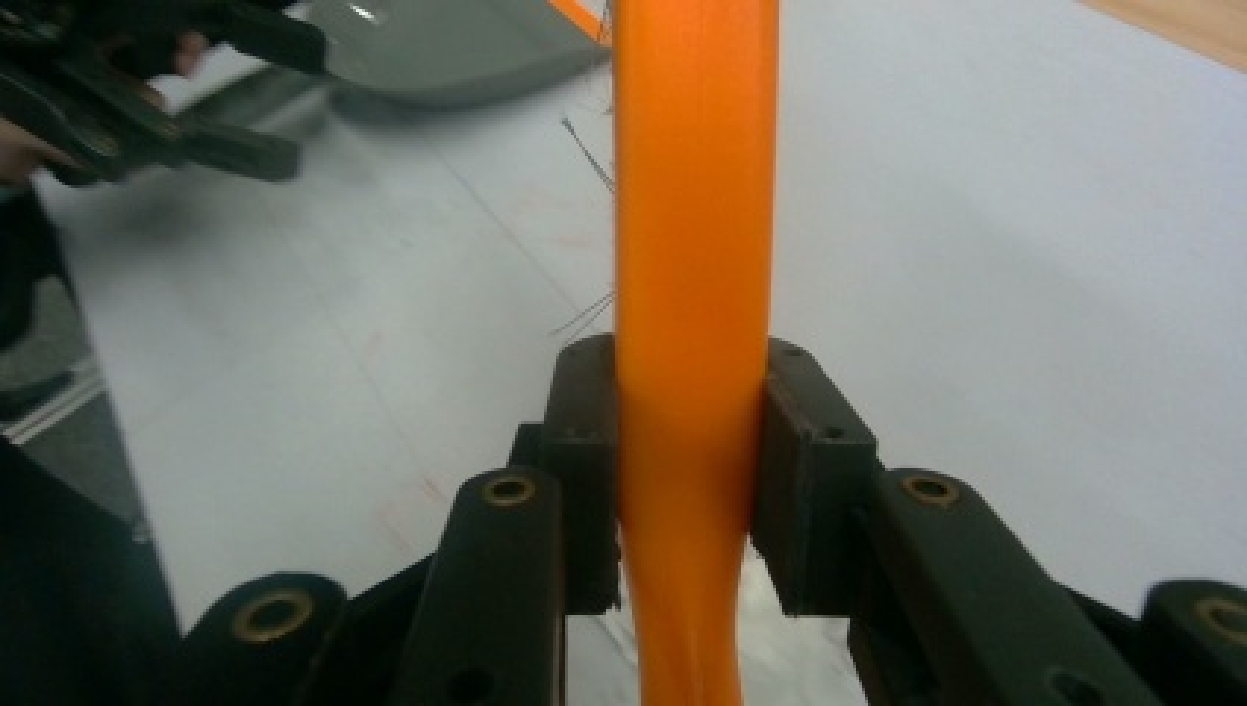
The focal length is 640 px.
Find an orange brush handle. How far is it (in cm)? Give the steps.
Pixel: (695, 45)
Opposite edges: (619, 352), (763, 352)
Size in the image = 763 − 619 = 144 px
Physical size ≈ 2.0 cm
Distance from the camera = focal length × physical size / size in the image = 640 × 2.0 / 144 = 8.9 cm
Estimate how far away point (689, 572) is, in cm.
9.4
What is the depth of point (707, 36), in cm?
8.1
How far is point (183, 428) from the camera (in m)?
0.288
